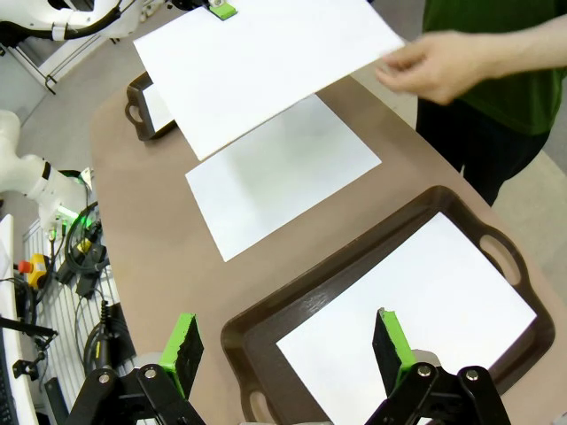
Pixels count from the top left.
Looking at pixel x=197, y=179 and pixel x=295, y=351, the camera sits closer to pixel x=295, y=351.
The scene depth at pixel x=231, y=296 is 469 millimetres.
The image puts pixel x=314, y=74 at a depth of 343 millimetres.
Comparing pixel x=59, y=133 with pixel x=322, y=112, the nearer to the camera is pixel x=322, y=112.
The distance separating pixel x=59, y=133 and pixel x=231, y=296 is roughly 3413 millimetres.
